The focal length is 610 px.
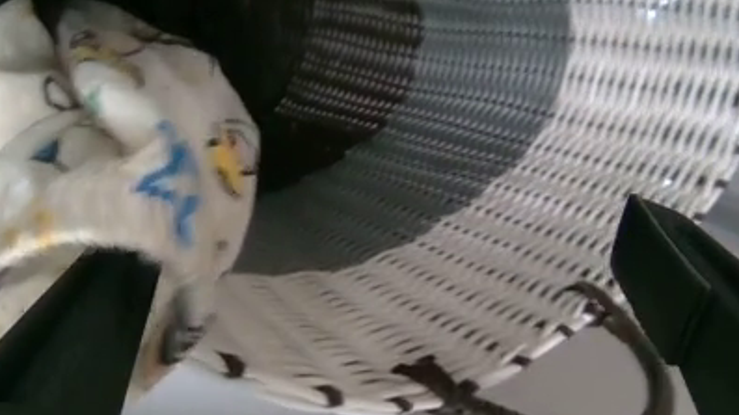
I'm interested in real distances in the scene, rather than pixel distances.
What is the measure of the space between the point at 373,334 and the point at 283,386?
0.303ft

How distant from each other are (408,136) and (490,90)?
0.269ft

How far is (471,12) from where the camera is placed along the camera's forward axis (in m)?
0.53

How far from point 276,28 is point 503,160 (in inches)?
10.82

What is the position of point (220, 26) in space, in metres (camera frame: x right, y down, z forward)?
(-0.143, -0.173, 0.579)

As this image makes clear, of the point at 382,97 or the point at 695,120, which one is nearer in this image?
the point at 695,120

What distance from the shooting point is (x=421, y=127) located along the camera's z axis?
55.4 cm

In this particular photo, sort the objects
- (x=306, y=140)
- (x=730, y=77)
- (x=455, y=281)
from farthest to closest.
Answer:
(x=306, y=140) → (x=730, y=77) → (x=455, y=281)

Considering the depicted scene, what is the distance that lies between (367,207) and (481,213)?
87 mm

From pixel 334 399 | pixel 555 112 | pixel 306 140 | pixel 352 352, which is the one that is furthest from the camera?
pixel 306 140

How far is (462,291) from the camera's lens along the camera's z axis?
0.35m

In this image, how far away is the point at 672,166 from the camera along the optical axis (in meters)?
0.44

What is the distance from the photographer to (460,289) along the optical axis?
0.36m

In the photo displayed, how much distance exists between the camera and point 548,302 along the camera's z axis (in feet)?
1.11

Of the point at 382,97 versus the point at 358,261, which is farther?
the point at 382,97

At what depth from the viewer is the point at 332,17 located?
2.006 feet

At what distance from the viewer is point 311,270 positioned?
36.8cm

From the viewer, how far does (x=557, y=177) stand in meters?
0.46

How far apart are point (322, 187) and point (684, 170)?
0.902 feet

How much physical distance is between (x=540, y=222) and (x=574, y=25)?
16.4cm

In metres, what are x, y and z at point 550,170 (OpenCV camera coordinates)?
(0.138, -0.028, 0.469)

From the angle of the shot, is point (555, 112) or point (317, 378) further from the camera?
point (555, 112)

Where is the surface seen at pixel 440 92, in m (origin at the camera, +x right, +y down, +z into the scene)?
(0.065, -0.107, 0.568)
